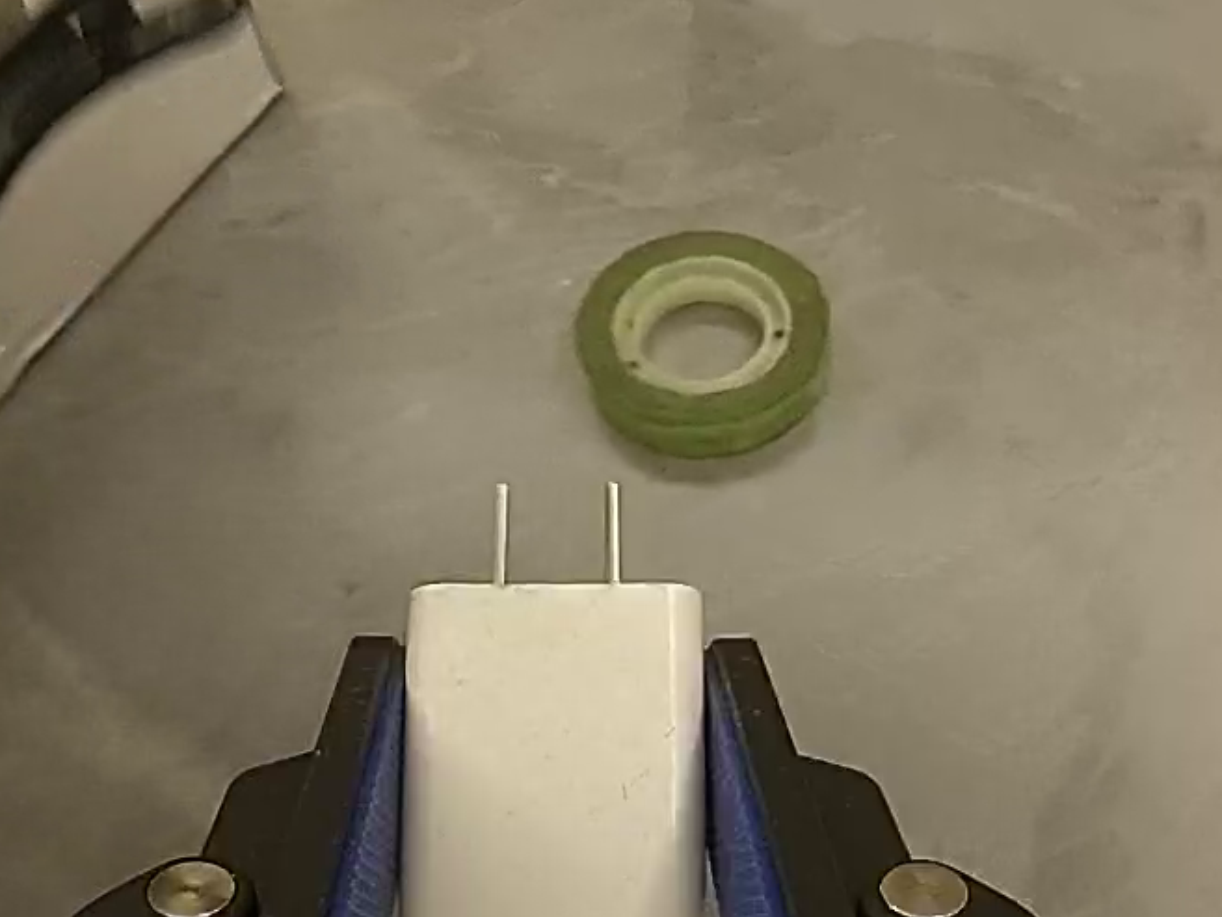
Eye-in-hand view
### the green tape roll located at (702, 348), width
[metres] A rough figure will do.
Approximately 0.05 metres.

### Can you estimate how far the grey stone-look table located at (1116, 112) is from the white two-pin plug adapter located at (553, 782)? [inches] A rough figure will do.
Approximately 9 inches.

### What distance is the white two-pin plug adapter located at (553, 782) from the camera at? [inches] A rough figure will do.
Approximately 4 inches.

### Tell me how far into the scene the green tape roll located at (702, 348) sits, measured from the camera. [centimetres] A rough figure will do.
Approximately 22 centimetres.

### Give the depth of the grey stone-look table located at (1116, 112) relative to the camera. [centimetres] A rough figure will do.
Approximately 24 centimetres.

